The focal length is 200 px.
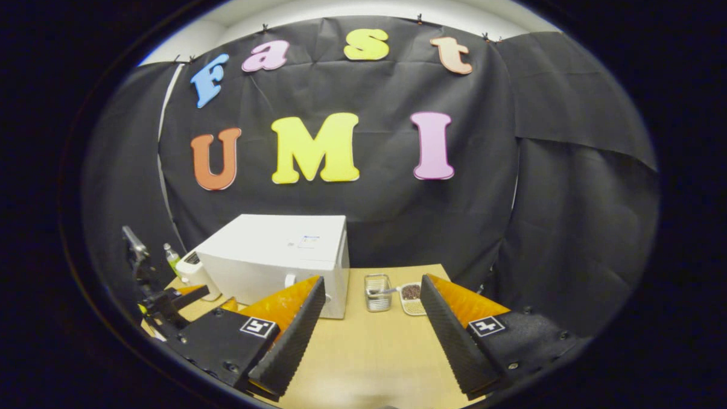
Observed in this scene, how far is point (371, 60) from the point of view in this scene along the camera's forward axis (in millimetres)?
602

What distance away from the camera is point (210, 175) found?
0.67 metres

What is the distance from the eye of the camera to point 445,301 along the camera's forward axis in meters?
0.10

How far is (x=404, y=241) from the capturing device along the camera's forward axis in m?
0.80

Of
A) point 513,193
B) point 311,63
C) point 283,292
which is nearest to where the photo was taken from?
point 283,292

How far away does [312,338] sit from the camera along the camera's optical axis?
0.39m

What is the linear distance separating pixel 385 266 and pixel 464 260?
1.300 feet

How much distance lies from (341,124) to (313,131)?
4.52 inches

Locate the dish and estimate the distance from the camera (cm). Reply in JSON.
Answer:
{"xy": [412, 299], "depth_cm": 52.5}

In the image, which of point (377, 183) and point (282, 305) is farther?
point (377, 183)

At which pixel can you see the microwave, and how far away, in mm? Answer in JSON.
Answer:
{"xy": [279, 254], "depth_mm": 425}

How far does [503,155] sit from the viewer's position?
685mm

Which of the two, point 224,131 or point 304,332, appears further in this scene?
point 224,131

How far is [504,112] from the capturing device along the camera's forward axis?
622 mm

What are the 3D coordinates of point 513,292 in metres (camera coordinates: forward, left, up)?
(0.624, -0.717, -0.478)

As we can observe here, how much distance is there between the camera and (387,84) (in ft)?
2.09

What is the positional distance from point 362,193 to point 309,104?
0.47 meters

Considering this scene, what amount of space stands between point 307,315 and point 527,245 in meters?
0.93

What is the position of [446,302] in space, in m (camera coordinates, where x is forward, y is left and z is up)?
(0.095, -0.050, -0.067)

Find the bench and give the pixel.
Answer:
(370,357)
